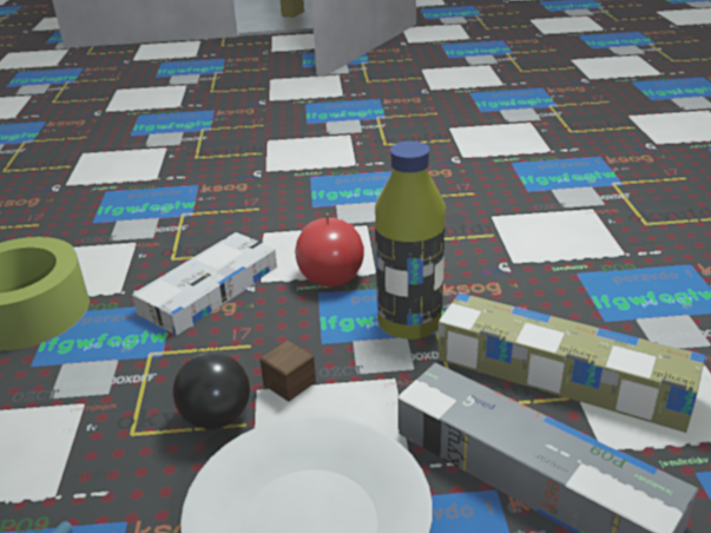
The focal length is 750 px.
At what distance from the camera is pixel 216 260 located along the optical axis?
72.1 cm

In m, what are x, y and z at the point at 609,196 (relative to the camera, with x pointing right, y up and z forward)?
(0.284, 0.079, 0.847)

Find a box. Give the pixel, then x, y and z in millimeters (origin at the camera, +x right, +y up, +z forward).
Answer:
(573, 360), at (161, -69, 557)

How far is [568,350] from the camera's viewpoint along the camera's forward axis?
564mm

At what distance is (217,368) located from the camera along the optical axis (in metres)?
0.539

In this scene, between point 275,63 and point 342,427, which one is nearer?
point 342,427

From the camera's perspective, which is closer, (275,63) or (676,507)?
(676,507)

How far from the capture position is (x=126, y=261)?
77.0 centimetres

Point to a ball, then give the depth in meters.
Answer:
(211,390), 0.531 meters

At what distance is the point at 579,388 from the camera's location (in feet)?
1.864

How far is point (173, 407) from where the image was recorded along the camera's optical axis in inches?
23.07

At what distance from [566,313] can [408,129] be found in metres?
0.441

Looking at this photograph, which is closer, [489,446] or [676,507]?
[676,507]

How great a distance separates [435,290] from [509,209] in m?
0.241

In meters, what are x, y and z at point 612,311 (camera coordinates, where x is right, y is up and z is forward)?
(0.227, -0.040, 0.668)

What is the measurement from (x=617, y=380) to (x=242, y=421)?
27.9 cm

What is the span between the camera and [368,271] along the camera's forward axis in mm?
737

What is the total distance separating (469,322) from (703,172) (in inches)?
17.93

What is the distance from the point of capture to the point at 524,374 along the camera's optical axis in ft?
1.923
